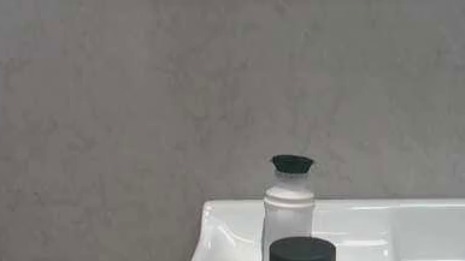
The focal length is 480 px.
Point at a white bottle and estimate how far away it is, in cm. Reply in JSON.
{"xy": [289, 201], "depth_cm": 35.2}
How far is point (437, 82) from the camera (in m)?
0.525
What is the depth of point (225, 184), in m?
0.559
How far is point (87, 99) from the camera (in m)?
0.539
